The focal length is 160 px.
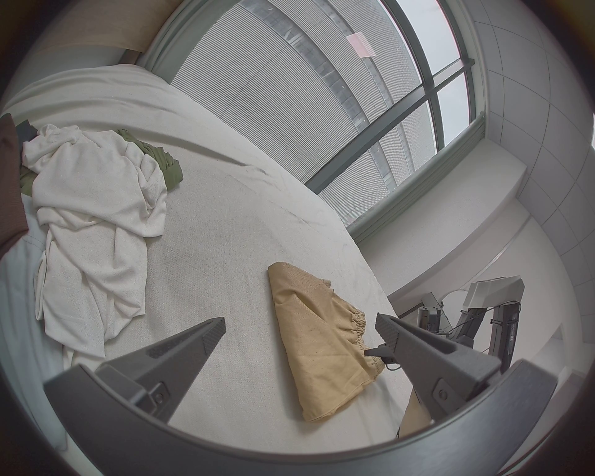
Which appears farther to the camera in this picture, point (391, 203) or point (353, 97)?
point (391, 203)

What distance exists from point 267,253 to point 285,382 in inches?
9.22

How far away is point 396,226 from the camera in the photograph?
1814 mm

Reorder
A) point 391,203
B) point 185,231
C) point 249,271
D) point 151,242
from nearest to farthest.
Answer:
1. point 151,242
2. point 185,231
3. point 249,271
4. point 391,203

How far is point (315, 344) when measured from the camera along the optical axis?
0.202 metres

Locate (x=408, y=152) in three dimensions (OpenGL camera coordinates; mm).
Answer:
(1144, 884, -1320)

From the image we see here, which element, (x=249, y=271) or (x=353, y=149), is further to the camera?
(x=353, y=149)

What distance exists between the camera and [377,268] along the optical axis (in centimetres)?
182.6

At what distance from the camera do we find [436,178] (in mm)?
1506

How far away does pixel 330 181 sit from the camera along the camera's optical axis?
136.9cm

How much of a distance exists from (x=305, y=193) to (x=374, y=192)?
3.197 ft

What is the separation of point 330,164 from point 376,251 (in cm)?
121.1

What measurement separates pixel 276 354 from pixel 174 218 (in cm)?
25.0

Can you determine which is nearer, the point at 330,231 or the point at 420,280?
the point at 330,231

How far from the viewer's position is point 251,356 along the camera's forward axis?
0.561 feet

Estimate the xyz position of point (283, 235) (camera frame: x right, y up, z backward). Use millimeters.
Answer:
(-35, 8, -432)

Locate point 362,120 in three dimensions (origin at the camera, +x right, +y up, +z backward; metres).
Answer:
(0.563, 1.008, -1.121)

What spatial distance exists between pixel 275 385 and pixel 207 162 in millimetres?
482

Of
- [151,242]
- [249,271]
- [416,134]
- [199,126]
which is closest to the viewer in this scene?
[151,242]

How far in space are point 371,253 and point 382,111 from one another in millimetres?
1576

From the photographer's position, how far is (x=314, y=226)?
27.14 inches

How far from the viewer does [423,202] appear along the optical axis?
1656 mm

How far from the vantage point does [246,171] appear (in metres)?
0.511
